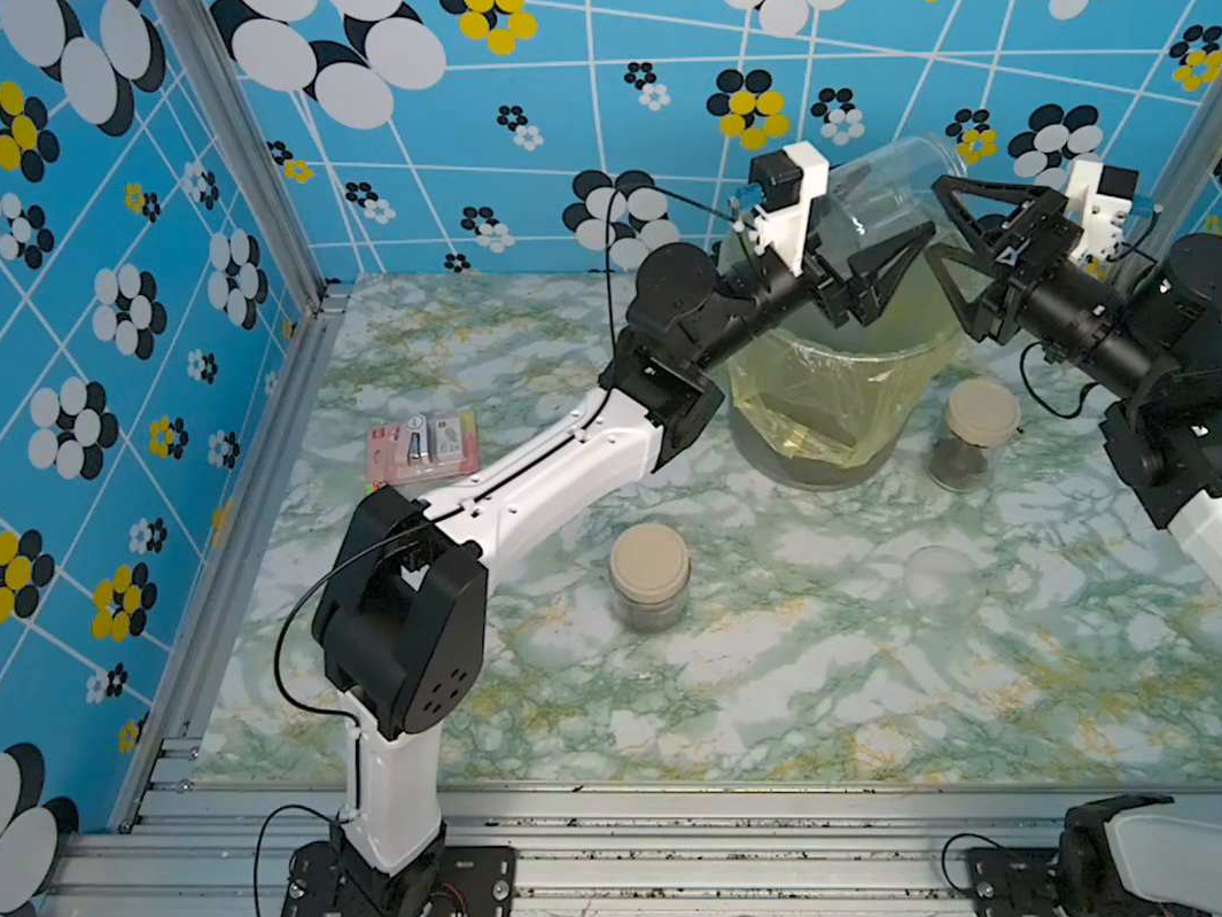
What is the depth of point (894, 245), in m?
0.609
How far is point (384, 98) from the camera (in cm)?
103.3
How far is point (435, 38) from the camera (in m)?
0.973
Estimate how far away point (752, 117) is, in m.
1.065
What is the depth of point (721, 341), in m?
0.643
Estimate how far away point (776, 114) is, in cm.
106.3
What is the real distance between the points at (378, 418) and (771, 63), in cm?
65.8
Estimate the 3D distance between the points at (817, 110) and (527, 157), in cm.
37.6
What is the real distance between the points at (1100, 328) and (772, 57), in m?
0.563
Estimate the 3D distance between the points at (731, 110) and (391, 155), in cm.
44.1
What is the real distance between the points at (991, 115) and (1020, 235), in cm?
56.4
